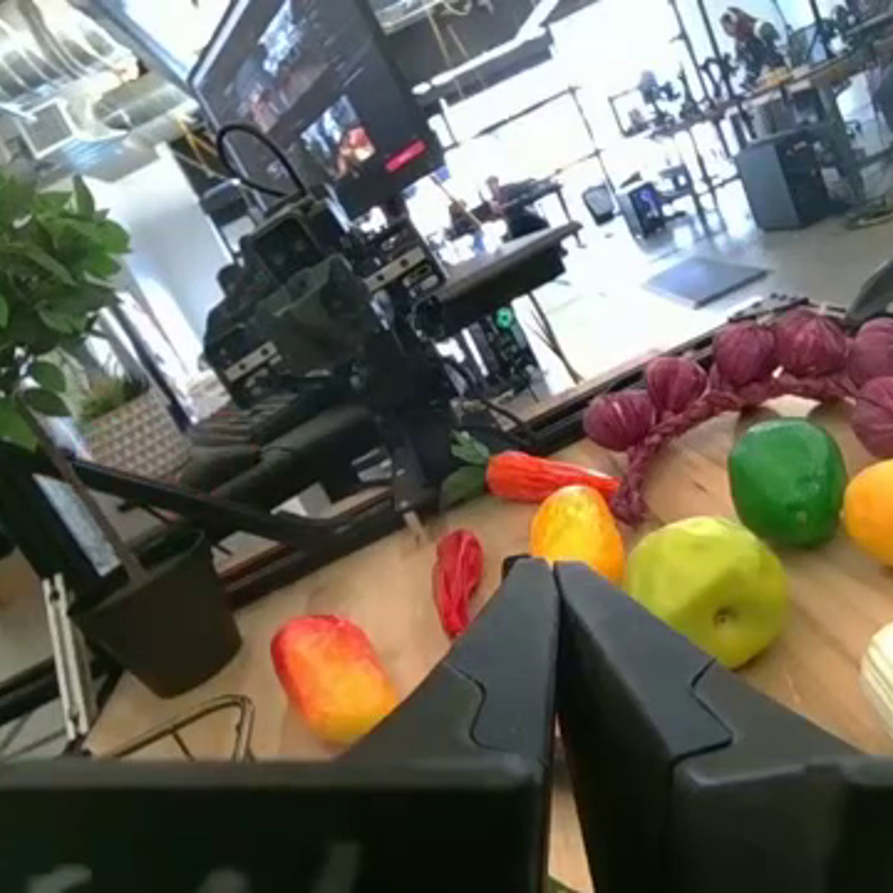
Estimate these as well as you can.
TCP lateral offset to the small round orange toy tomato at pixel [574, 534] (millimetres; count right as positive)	+43
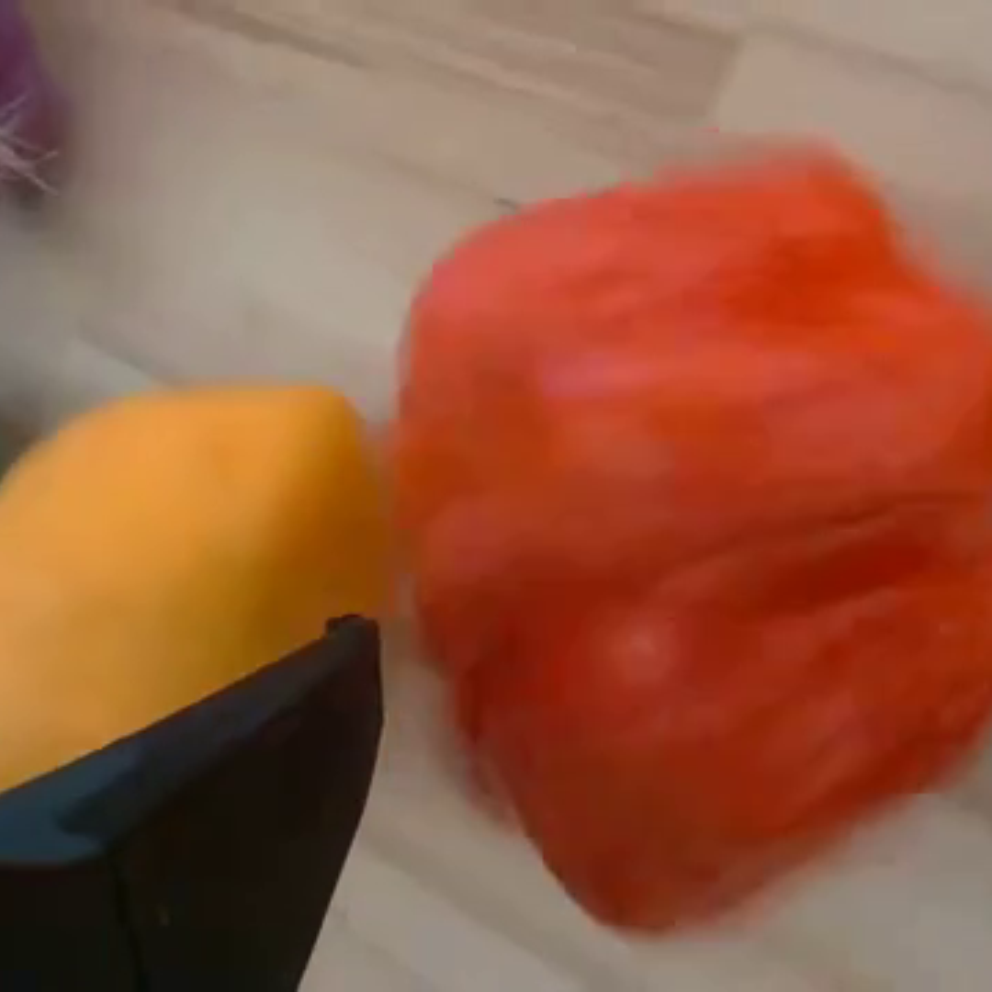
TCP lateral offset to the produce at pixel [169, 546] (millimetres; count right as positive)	-69
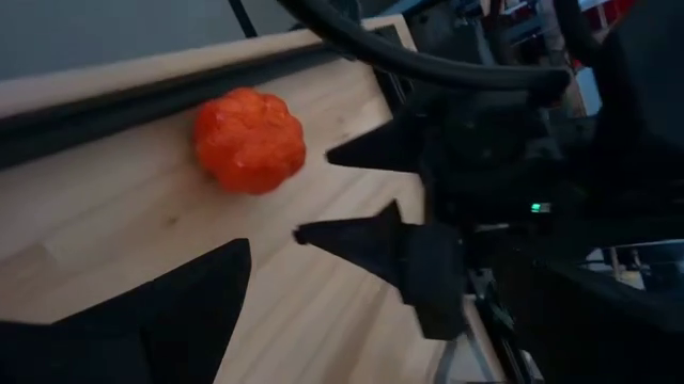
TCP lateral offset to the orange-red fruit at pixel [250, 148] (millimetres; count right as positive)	-71
